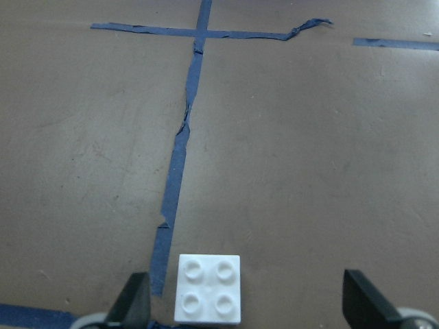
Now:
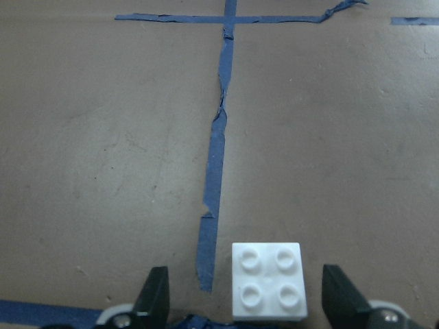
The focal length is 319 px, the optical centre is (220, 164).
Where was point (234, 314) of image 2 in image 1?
[175, 319]
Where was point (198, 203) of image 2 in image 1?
[156, 214]
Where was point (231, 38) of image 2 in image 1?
[200, 53]
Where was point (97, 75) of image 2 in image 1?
[70, 84]
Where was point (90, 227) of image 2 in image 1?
[54, 233]
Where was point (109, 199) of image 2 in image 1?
[73, 207]
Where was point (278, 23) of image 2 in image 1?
[246, 39]
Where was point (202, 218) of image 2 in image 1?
[158, 228]
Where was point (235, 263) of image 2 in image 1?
[180, 273]
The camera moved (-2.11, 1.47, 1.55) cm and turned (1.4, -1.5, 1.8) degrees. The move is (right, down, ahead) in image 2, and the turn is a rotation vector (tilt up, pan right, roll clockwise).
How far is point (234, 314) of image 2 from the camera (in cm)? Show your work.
Match in image 1: (175, 319)
Lens distortion: small
Without the rotation = (175, 319) rotated by (-1.4, 1.5, -1.8) degrees = (188, 329)
Parallax in x = 188 − 234 = -46 px
Pixels from centre = 188 − 220 = -32 px
Depth = (focal length × move right − pixels from centre × move ahead) ÷ parallax = (319 × (-2.11) − (-32) × 1.55) ÷ (-46) = (-673.09 − (-49.6)) ÷ (-46) = -623.49 ÷ (-46) = 13.6 cm
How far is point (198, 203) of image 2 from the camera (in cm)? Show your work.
Match in image 1: (156, 214)
Lens distortion: small
Without the rotation = (156, 214) rotated by (-1.4, 1.5, -1.8) degrees = (166, 224)
Parallax in x = 166 − 198 = -32 px
Pixels from centre = 166 − 220 = -54 px
Depth = (focal length × move right − pixels from centre × move ahead) ÷ parallax = (319 × (-2.11) − (-54) × 1.55) ÷ (-32) = (-673.09 − (-83.7)) ÷ (-32) = -589.39 ÷ (-32) = 18.4 cm
